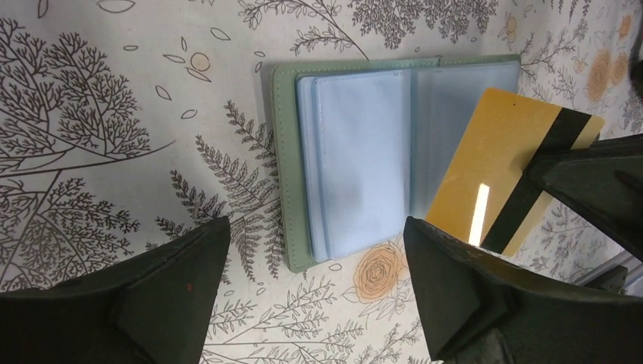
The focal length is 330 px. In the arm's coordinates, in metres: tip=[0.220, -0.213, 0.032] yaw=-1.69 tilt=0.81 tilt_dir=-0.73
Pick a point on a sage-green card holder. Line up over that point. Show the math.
Sage-green card holder: pixel (289, 72)
Where the gripper would land: (301, 216)
Gap right in the image ≈ -0.005 m
Gap up in the image ≈ 0.069 m
Image right, in the arm's axes = (cos(yaw), sin(yaw)) = (cos(-1.69), sin(-1.69)) = (-0.119, -0.993)
Image up, in the arm's axes = (-sin(yaw), cos(yaw)) = (0.993, -0.119)
Move = gap right · image right + gap up · image up = -0.005 · (-0.119, -0.993) + 0.069 · (0.993, -0.119) = (0.069, -0.003) m
New position = tip + move = (0.220, -0.213) + (0.069, -0.003) = (0.289, -0.216) m
Length of the move = √(0.069² + (-0.003)²) = 0.069 m
Already lined up (within 0.02 m)? 0.069 ≥ 0.02, so no
